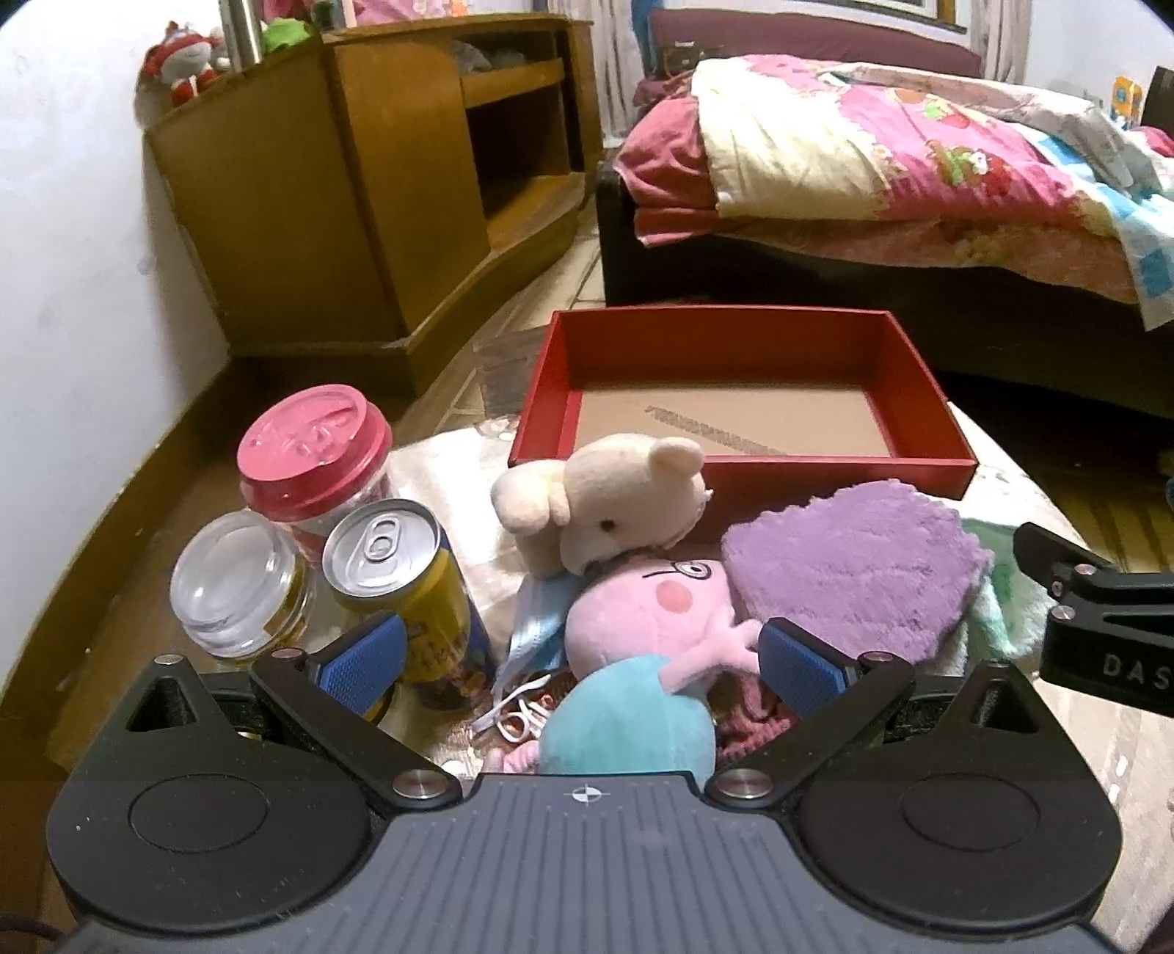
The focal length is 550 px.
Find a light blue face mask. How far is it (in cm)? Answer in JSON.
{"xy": [533, 637], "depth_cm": 26.6}
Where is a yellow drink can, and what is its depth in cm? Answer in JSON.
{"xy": [409, 588], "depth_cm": 20.5}
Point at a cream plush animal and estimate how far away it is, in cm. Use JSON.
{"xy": [607, 499], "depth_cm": 24.7}
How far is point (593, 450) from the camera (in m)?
0.25
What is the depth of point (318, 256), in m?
0.73
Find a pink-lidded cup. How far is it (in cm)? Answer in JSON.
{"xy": [314, 446], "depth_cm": 23.1}
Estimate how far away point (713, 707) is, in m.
0.23
